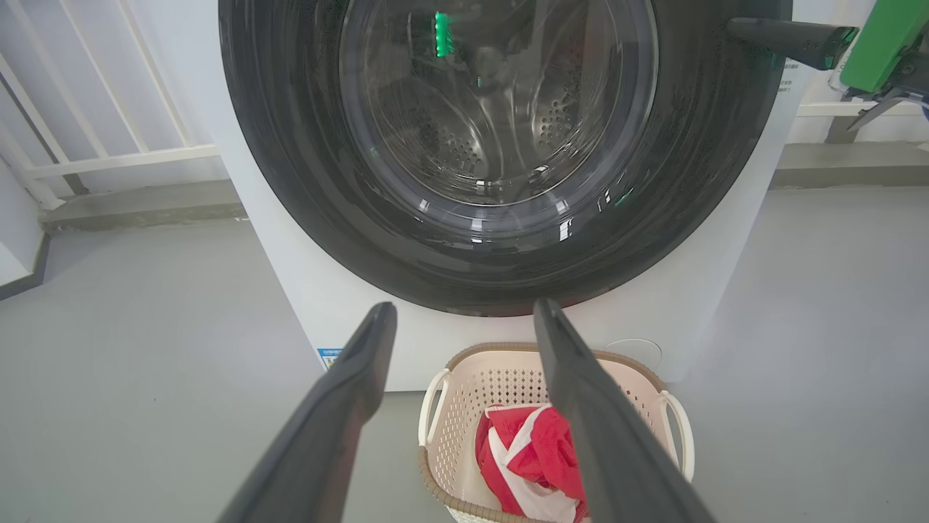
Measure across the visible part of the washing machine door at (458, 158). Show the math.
Real size ≈ 45.7 cm
Edge pixels: (255, 158), (748, 158)
Size in pixels = 748 - 255 = 493 px
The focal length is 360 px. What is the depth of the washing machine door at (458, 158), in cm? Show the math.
Depth = focal length * real size / size in pixels = 360 * 45.7 / 493 = 33.4 cm
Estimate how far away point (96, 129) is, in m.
1.121
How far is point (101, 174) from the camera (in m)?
1.270
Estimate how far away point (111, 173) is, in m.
1.267
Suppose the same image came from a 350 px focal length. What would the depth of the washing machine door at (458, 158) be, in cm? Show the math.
Depth = focal length * real size / size in pixels = 350 * 45.7 / 493 = 32.4 cm
